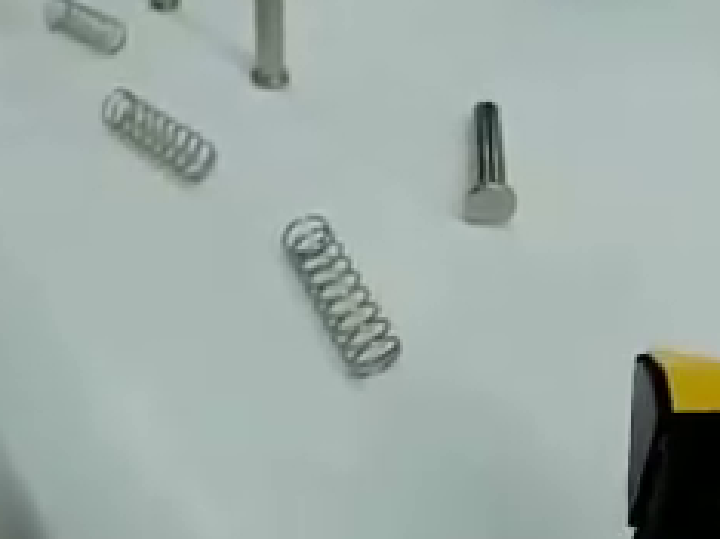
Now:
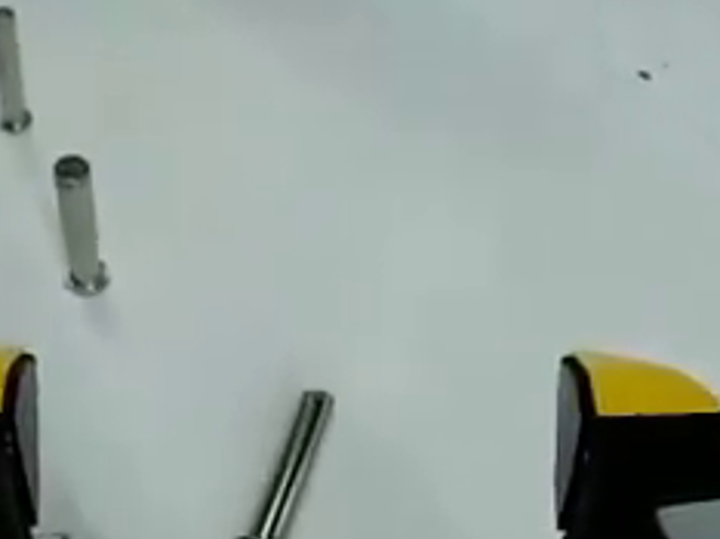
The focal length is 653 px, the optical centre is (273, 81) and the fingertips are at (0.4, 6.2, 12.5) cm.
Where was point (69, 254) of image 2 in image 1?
[258, 49]
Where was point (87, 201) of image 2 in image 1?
out of view
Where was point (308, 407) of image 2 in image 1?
[482, 109]
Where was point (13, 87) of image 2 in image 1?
out of view
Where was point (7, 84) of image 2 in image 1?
out of view
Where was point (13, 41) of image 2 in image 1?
out of view
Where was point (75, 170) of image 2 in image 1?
out of view
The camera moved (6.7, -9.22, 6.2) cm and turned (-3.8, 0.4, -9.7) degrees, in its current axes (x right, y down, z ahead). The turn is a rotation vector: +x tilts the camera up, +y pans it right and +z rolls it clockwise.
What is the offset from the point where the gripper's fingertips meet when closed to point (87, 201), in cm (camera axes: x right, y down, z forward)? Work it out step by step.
Same point in image 1: out of view, so can't triangulate
Depth by eye ≈ 19.6 cm
Right of the camera ≈ -5.8 cm
Down from the camera ≈ 3.7 cm
Offset = (right, down, depth) − fingertips = (-5.8, 3.7, 19.6) − (0.4, 6.2, 12.5) = (-6.2, -2.5, 7.1) cm
Between the fingers? no
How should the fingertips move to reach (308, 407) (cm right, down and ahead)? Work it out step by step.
Same point in image 1: (482, 109)
Lens distortion: too large to triangulate
Depth by eye ≈ 18.8 cm
Right of the camera ≈ 1.1 cm
Down from the camera ≈ 10.3 cm
Offset = (right, down, depth) − fingertips = (1.1, 10.3, 18.8) − (0.4, 6.2, 12.5) = (0.7, 4.1, 6.3) cm
Between the fingers? no
